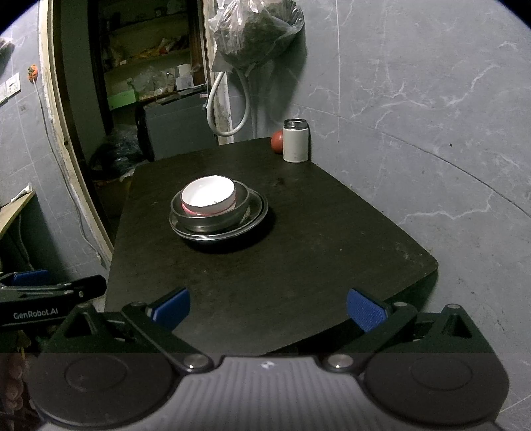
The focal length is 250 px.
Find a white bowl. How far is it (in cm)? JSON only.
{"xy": [209, 195], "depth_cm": 36.4}
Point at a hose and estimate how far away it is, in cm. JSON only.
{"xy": [236, 129], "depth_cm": 93.4}
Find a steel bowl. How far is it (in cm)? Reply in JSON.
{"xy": [218, 222], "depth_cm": 34.7}
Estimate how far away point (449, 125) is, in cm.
24.1
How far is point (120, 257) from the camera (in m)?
0.364
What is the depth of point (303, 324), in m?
0.257
